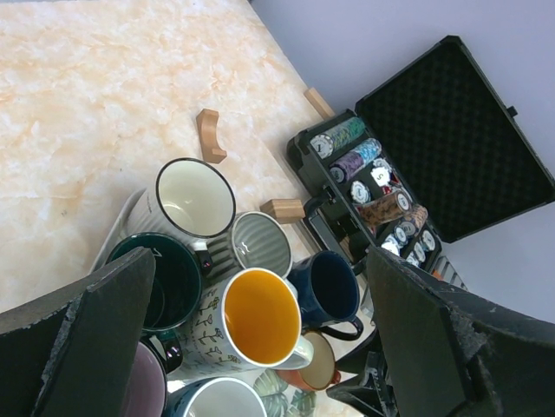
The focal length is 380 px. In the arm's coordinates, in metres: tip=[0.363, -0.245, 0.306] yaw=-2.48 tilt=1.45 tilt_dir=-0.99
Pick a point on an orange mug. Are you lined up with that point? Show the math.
Orange mug: pixel (318, 375)
Where the gripper would land if lowered straight down: (92, 362)
Gap right in the image ≈ 0.236 m
Gap up in the image ≈ 0.001 m
Image right, in the arm's axes = (cos(yaw), sin(yaw)) = (cos(-2.48), sin(-2.48)) = (-0.789, -0.614)
Image up, in the arm's axes = (-sin(yaw), cos(yaw)) = (0.614, -0.789)
Move = gap right × image right + gap up × image up = 0.236 × (-0.789, -0.614) + 0.001 × (0.614, -0.789) = (-0.186, -0.146) m
Goal = tip + move = (0.363, -0.245) + (-0.186, -0.146) = (0.177, -0.391) m
Length of the move = √((-0.186)² + (-0.146)²) = 0.236 m
Lined up (within 0.02 m)? 0.236 ≥ 0.02, so no
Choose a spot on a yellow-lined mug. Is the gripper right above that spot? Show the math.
Yellow-lined mug: pixel (259, 306)
Where the gripper would land if lowered straight down: (92, 362)
Gap right in the image ≈ 0.130 m
Gap up in the image ≈ 0.053 m
Image right, in the arm's axes = (cos(yaw), sin(yaw)) = (cos(-2.48), sin(-2.48)) = (-0.789, -0.614)
Image up, in the arm's axes = (-sin(yaw), cos(yaw)) = (0.614, -0.789)
Move = gap right × image right + gap up × image up = 0.130 × (-0.789, -0.614) + 0.053 × (0.614, -0.789) = (-0.070, -0.122) m
Goal = tip + move = (0.363, -0.245) + (-0.070, -0.122) = (0.293, -0.367) m
Length of the move = √((-0.070)² + (-0.122)²) = 0.141 m
Lined up (within 0.02 m)? 0.141 ≥ 0.02, so no
